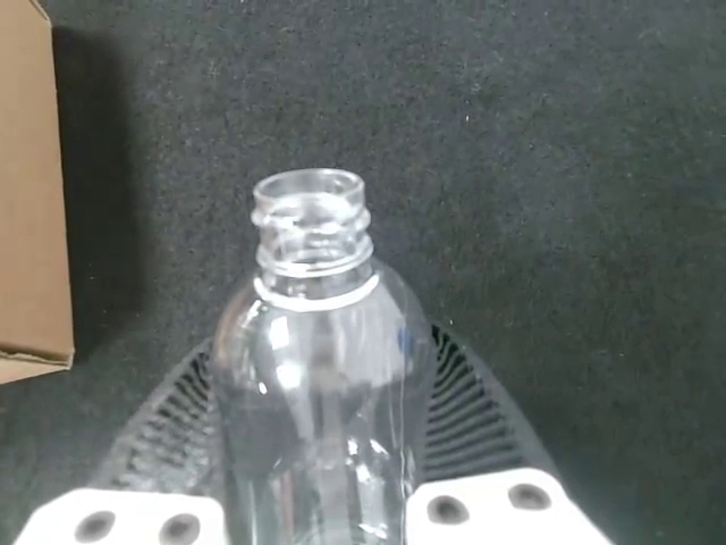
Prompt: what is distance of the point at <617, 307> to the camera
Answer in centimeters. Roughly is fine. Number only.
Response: 17

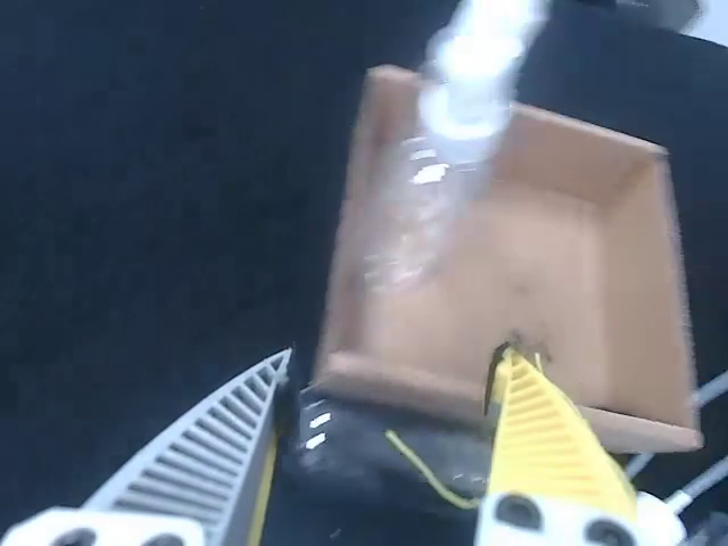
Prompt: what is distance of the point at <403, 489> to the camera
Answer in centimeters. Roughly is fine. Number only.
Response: 23

